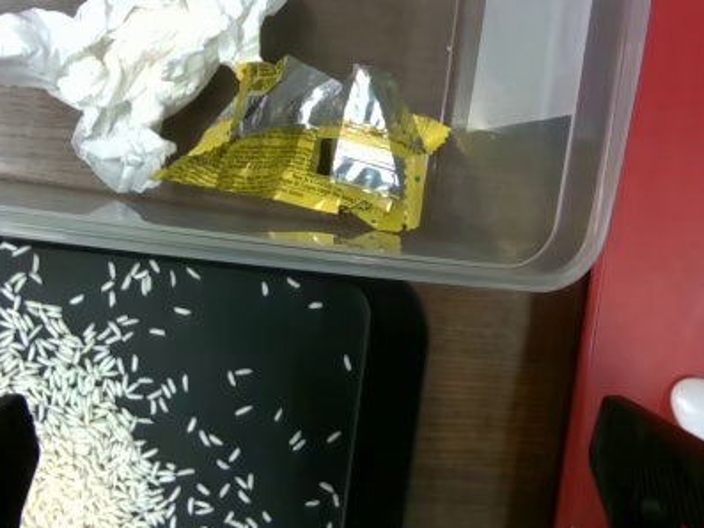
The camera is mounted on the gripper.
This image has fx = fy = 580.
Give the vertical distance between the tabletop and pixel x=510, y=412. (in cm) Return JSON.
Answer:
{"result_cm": 0.0}
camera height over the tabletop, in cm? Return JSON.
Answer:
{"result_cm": 23.1}
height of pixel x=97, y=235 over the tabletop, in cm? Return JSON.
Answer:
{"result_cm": 9.2}
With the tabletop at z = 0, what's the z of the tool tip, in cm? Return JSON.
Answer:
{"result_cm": 13.9}
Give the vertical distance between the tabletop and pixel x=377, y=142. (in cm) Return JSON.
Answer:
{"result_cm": 5.7}
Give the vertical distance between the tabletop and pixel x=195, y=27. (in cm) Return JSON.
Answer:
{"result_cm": 3.9}
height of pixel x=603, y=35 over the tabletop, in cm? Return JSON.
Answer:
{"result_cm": 9.0}
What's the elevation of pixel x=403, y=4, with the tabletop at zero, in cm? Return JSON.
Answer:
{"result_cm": 0.0}
